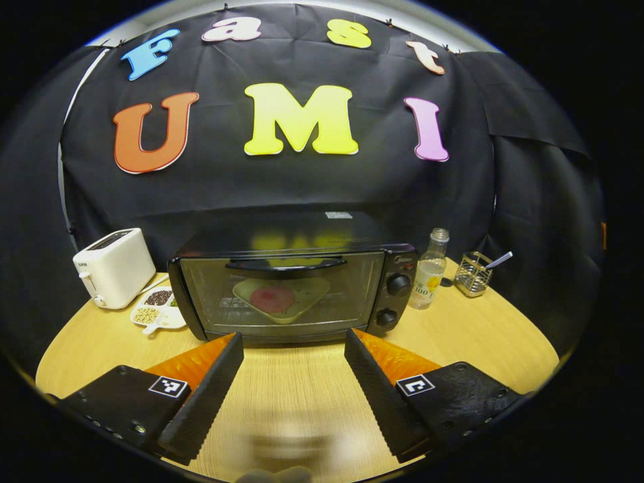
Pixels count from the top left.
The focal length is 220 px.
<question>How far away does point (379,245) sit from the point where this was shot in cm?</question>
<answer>Looking through the camera, point (379,245) is about 25.2cm away.</answer>
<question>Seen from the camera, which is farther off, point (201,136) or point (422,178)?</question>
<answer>For point (201,136) versus point (422,178), the deeper object is point (422,178).</answer>
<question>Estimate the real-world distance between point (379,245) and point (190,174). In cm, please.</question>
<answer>A straight line from point (379,245) to point (190,174) would be 50.6cm long.</answer>
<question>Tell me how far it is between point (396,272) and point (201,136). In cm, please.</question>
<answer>Measured in 3D, the distance from point (396,272) to point (201,136) is 57.3cm.</answer>
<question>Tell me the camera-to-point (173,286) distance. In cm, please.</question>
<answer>The camera sees point (173,286) at a depth of 21.9cm.</answer>
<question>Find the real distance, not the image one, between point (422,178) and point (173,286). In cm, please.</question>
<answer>Measured point to point, point (422,178) and point (173,286) are 72.7cm apart.</answer>
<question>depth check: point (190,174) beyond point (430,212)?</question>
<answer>no</answer>
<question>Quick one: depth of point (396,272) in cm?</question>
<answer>The distance from the camera to point (396,272) is 25.0cm.</answer>
